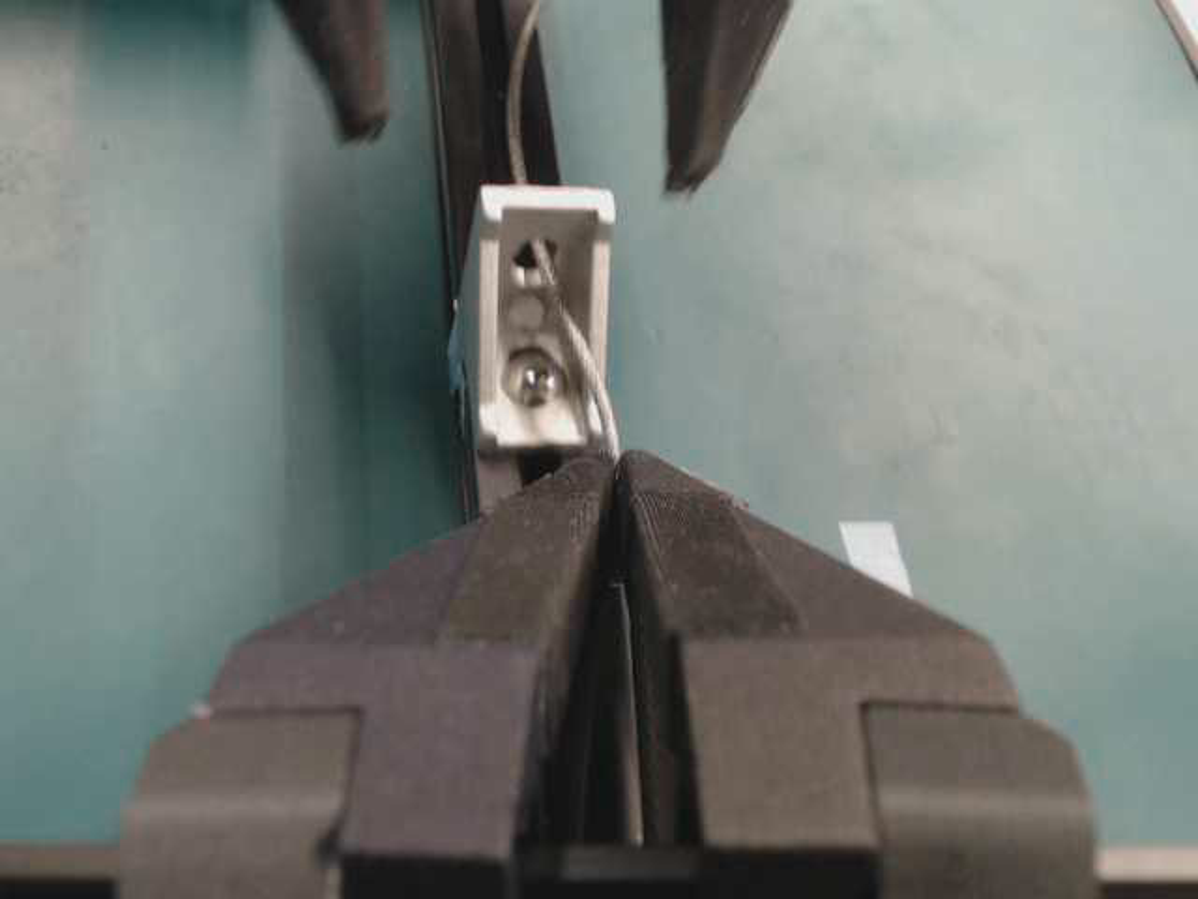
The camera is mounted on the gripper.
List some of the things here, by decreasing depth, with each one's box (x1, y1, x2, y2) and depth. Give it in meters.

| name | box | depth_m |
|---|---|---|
| black metal rail | [423, 0, 560, 517] | 0.225 |
| silver metal bracket | [455, 185, 616, 455] | 0.176 |

